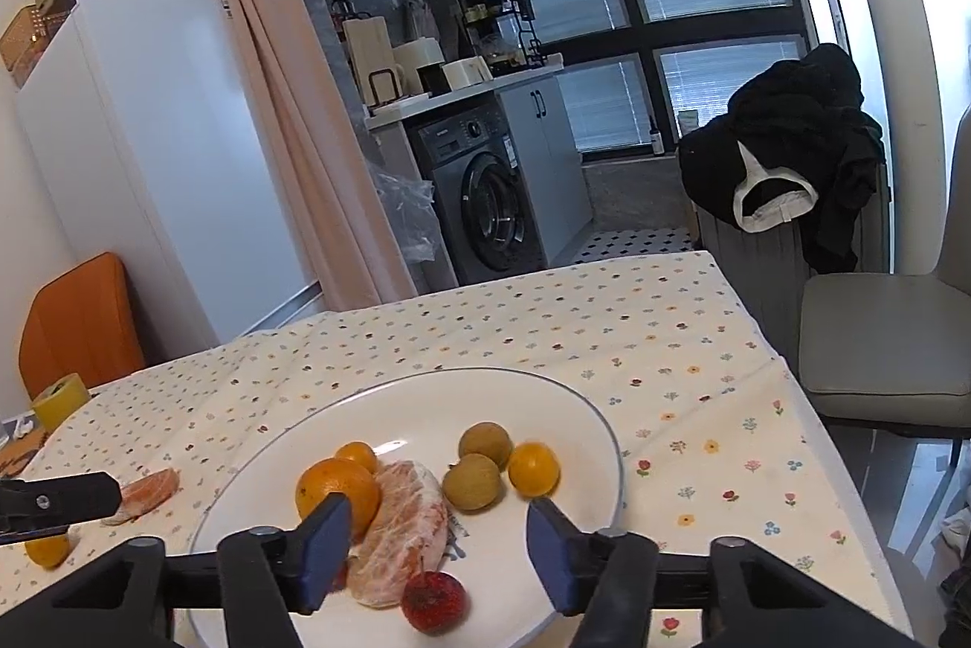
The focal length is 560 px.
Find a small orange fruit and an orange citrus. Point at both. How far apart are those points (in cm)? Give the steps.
Small orange fruit: pixel (336, 475), depth: about 26.3 cm
Orange citrus: pixel (534, 472), depth: about 24.8 cm
Difference in the image plane: about 9.3 cm
Depth difference = 26.3 - 24.8 = 1.5 cm
Distance = sqrt(difference in the image plane^2 + depth difference^2) = sqrt(9.3^2 + 1.5^2) = 9.4 cm
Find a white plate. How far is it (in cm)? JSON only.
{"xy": [414, 417], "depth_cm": 31.5}
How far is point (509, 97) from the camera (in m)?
2.018
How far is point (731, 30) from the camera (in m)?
1.869
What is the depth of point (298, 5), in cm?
111.0
